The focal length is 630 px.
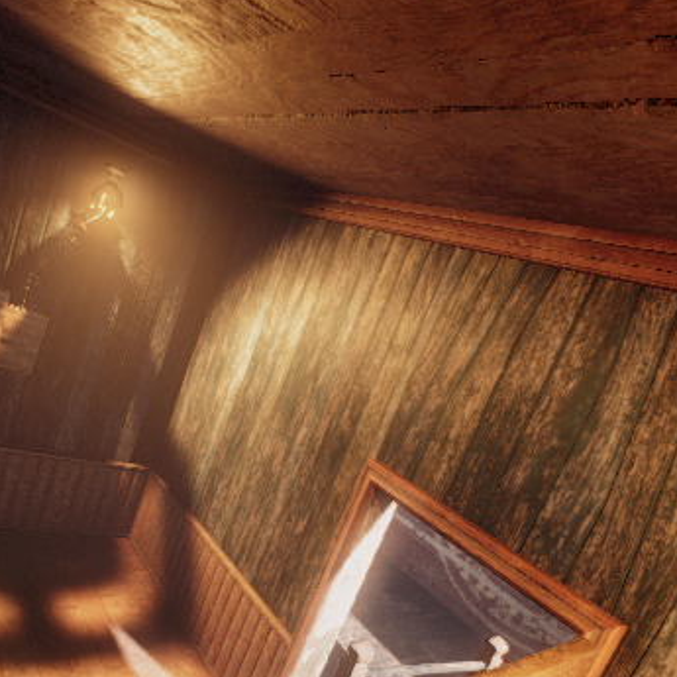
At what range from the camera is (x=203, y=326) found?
21.2 ft

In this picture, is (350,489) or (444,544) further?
(444,544)

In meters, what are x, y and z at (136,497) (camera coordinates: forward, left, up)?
(6.45, 2.20, -1.74)

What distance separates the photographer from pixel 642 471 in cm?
291

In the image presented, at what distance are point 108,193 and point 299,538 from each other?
345 cm

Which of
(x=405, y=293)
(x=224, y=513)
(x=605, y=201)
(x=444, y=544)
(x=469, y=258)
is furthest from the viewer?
(x=444, y=544)

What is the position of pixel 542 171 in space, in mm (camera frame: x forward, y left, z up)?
(2816, -812, 645)

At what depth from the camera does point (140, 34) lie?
3.00 m

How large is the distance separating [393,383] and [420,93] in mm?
2110

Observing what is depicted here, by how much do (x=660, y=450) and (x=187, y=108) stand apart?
331cm

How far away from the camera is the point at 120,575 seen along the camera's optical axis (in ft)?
18.6

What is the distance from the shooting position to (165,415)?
6.47 meters

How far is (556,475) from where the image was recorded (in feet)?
10.5

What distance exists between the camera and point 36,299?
17.9 feet

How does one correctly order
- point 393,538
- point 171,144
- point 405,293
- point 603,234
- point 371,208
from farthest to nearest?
point 393,538, point 171,144, point 371,208, point 405,293, point 603,234

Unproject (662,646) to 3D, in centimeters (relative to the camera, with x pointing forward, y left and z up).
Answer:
(261, -135, -131)

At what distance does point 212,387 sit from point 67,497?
1911 mm

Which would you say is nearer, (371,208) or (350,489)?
(350,489)

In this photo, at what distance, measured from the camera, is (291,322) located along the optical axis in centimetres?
528

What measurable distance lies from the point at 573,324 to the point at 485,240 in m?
0.77

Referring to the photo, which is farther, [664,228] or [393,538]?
[393,538]

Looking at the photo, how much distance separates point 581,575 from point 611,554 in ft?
0.57

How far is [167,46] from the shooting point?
9.92ft
